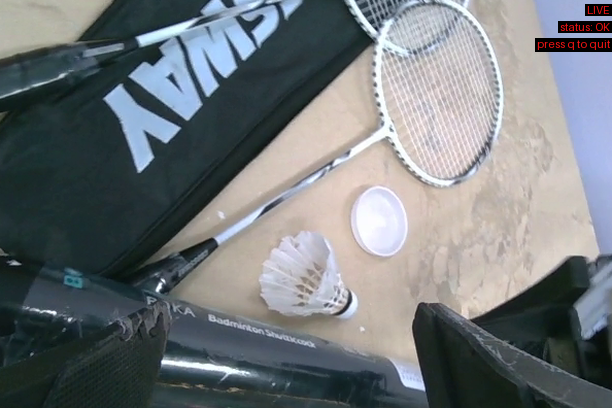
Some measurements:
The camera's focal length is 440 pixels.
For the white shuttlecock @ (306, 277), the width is 0.06 m.
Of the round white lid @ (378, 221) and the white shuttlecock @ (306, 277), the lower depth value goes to the white shuttlecock.
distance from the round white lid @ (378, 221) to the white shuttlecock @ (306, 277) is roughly 0.11 m
